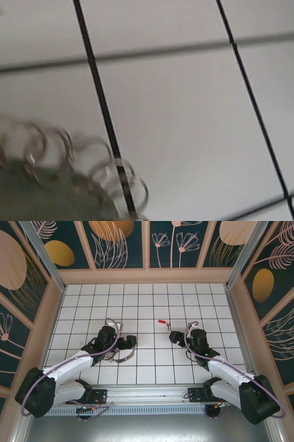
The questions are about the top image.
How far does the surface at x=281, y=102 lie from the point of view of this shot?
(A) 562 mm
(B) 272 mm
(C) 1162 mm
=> B
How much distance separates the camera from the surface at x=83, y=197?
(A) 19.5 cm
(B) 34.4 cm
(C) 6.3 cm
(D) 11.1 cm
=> A
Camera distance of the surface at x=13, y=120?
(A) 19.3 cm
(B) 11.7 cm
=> A
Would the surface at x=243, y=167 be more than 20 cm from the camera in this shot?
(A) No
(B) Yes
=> B
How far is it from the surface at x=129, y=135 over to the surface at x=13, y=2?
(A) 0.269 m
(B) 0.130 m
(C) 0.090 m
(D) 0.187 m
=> C
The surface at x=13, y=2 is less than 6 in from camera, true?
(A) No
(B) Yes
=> A
